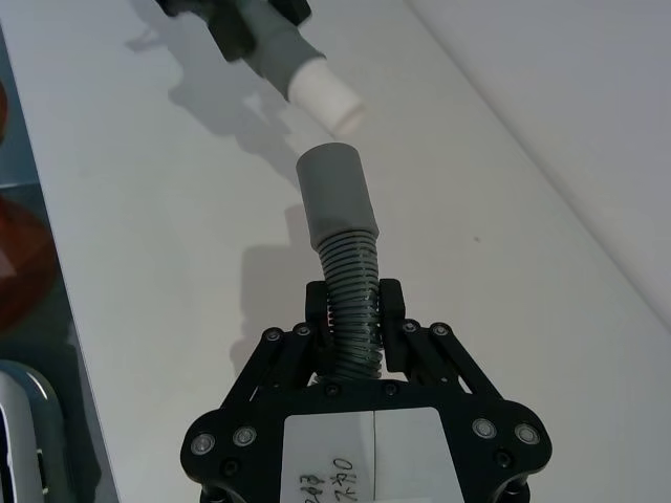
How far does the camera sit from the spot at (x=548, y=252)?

36.7 centimetres

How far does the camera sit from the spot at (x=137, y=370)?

27.0 centimetres

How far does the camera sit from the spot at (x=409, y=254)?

34.2 centimetres

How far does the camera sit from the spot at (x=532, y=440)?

10.3 centimetres

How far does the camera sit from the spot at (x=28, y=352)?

100.0 centimetres

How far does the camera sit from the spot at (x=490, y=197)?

38.6 centimetres

